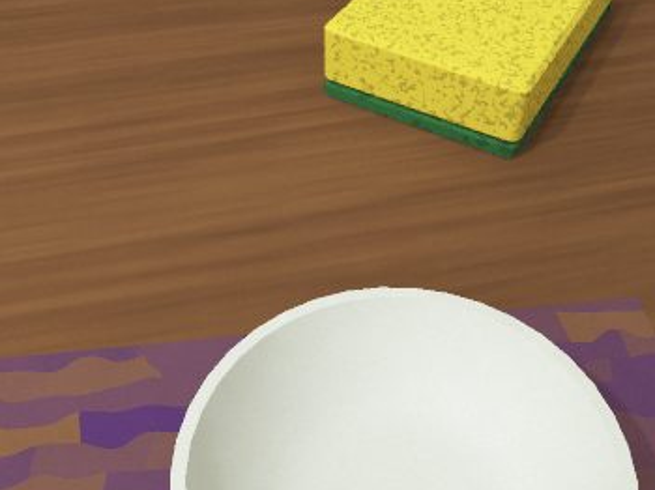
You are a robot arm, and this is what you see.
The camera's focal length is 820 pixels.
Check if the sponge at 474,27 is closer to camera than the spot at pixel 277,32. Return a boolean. True
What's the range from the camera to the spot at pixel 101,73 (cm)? 30.2 cm.
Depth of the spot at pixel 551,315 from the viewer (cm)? 22.2 cm.
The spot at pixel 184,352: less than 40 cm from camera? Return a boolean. True
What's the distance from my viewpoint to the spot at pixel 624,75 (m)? 0.303 m.
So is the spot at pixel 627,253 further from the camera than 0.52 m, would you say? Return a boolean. False
